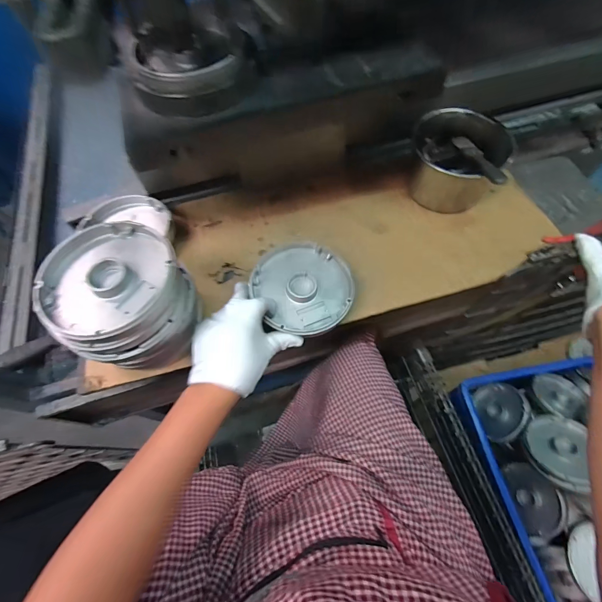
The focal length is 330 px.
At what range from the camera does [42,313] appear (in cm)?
32.8

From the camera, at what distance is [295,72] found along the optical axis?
0.44 m

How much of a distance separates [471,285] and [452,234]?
104mm

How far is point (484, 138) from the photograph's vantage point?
50.7 cm

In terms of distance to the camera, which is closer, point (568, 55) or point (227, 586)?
point (227, 586)

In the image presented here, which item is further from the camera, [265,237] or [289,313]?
[265,237]

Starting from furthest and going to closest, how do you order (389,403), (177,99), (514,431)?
(514,431), (389,403), (177,99)

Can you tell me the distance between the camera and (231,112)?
0.42 metres

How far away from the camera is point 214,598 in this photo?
0.34 meters

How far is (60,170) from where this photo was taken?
2.788 feet

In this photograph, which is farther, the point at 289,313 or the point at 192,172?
the point at 192,172

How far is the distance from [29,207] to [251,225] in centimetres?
55.3

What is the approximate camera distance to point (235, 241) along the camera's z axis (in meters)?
0.53

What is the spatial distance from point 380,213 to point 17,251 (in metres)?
0.72

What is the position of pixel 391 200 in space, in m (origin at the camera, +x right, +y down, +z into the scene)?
(0.157, -0.174, 0.561)

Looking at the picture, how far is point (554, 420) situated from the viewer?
69.5 cm

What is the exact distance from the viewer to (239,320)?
38.4cm

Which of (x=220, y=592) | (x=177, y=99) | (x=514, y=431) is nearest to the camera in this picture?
(x=220, y=592)

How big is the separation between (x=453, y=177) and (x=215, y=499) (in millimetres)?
578

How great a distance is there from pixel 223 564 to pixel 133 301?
0.31 meters

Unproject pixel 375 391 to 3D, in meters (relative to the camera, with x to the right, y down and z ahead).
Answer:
(0.120, 0.146, 0.521)

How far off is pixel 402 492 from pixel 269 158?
0.54 metres

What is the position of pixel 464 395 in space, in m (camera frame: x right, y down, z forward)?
(0.392, 0.226, 0.771)
